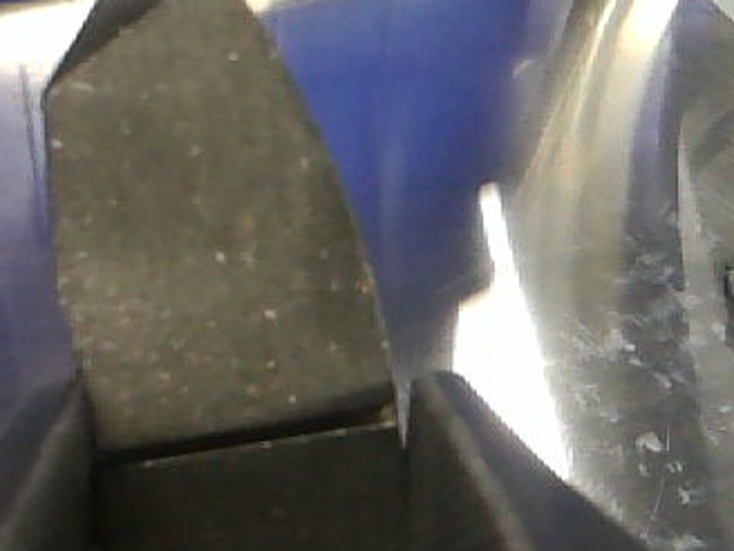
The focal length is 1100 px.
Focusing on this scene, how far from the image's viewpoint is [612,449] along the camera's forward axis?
1.592 ft

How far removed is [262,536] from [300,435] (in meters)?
0.01

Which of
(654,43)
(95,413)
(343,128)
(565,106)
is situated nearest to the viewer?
(95,413)

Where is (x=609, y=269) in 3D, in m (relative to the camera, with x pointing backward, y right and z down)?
(-0.564, 0.119, -0.004)

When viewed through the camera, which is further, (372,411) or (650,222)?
(650,222)

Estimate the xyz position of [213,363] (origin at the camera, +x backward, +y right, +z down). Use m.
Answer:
(-0.109, -0.015, 0.009)

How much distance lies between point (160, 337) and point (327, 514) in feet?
0.08

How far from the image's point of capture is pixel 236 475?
0.360 feet

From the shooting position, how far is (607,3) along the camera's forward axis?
75.6cm

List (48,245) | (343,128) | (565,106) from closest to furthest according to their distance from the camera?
1. (48,245)
2. (343,128)
3. (565,106)

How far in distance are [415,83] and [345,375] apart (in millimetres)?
545

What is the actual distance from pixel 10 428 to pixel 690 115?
628mm

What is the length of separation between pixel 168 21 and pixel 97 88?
0.037ft

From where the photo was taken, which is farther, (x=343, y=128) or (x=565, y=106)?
(x=565, y=106)

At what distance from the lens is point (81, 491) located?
103 millimetres

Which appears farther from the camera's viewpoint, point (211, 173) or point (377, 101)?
point (377, 101)

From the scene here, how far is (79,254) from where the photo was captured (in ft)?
0.36

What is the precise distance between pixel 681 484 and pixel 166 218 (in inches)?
16.12

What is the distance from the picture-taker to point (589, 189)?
1.993 ft

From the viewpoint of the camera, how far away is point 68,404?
106 mm

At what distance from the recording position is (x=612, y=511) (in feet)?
1.52

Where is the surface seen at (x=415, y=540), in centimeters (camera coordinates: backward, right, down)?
(-11.4, 0.5, 2.6)

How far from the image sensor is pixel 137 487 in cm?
10.8
